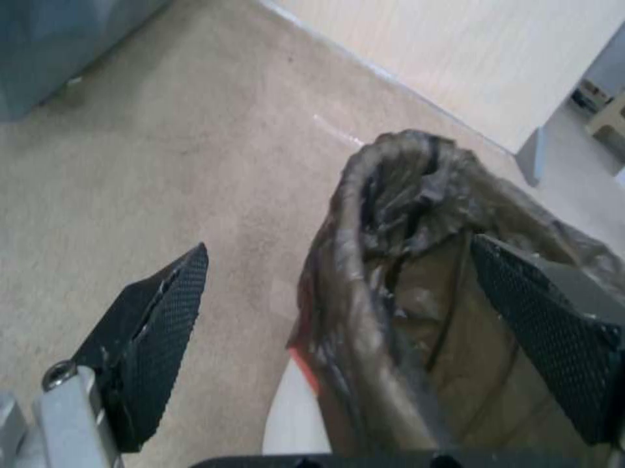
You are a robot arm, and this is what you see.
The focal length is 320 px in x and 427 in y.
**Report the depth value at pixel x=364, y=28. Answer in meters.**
Depth: 1.029 m.

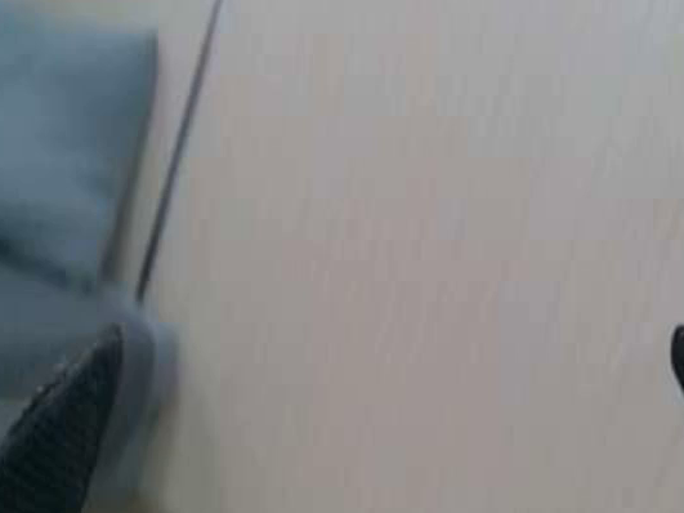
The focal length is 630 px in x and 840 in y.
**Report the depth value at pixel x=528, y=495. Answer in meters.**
Depth: 1.042 m.

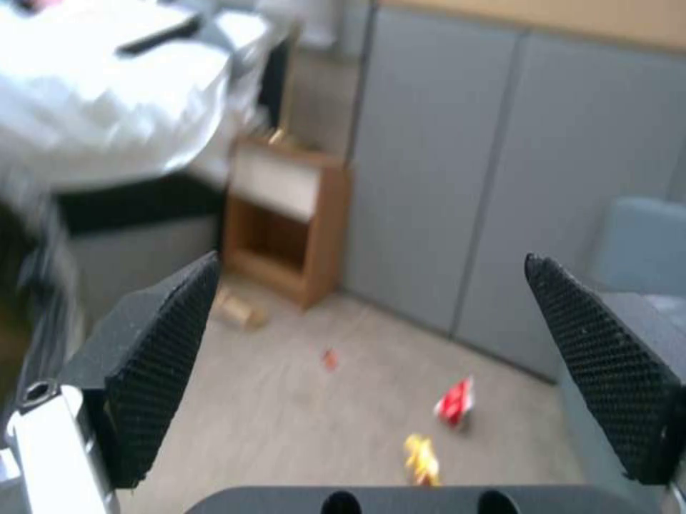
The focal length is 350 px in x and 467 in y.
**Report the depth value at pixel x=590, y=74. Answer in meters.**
Depth: 0.943 m.

